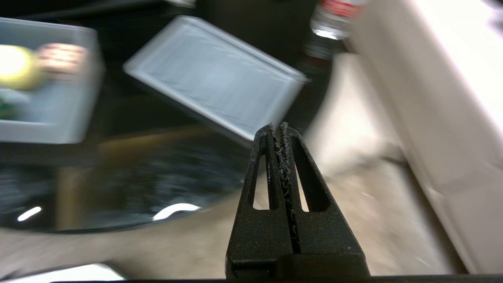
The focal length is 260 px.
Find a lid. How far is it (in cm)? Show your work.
Pixel: (214, 80)
Edge pixels: (154, 37), (283, 116)
Apparent size = √((283 − 154)² + (116 − 37)²) = 151 px
Real size ≈ 30.3 cm
Distance = focal length × real size ÷ apparent size = 260 × 30.3 ÷ 151 = 52.2 cm
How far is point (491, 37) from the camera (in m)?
0.710
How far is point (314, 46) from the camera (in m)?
0.585
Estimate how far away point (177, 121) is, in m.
0.443
